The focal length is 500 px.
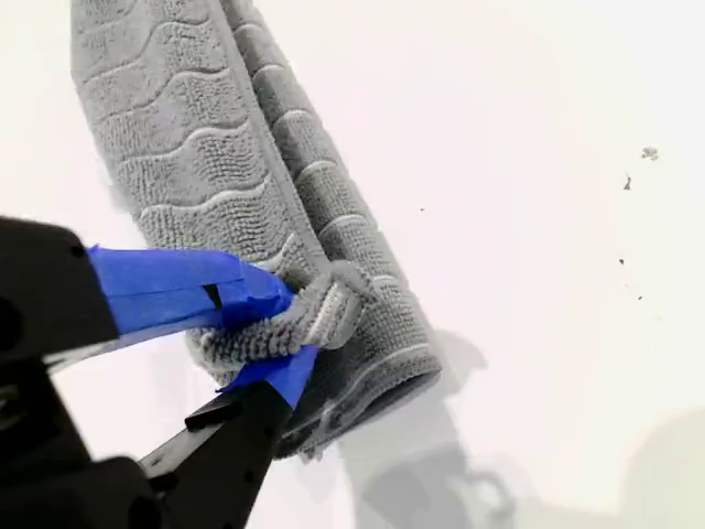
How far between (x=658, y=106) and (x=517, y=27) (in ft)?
0.15

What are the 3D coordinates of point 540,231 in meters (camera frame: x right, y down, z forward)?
(0.055, -0.009, 0.149)

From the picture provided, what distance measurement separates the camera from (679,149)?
12.8cm

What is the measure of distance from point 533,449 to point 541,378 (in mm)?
22

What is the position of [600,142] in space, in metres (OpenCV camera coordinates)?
(0.067, -0.033, 0.138)

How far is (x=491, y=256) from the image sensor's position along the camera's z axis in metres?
0.16

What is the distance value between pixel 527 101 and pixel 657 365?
8.1 cm

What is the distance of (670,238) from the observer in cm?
12.9

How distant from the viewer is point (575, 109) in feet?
0.46

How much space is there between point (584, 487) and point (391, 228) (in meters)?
0.10

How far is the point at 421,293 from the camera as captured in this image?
17.2 centimetres

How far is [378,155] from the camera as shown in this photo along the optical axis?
0.585 ft

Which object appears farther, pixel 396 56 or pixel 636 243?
pixel 396 56

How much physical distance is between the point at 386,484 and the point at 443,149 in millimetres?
120

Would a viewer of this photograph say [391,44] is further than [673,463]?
Yes

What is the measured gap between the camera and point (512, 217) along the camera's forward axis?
0.502 ft

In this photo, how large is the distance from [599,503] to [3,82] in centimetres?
43.5

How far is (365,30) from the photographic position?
18.1cm

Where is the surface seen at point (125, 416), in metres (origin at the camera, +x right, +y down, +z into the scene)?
(-0.118, 0.078, 0.256)

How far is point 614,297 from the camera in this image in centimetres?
13.7

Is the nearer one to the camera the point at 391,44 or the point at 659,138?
the point at 659,138
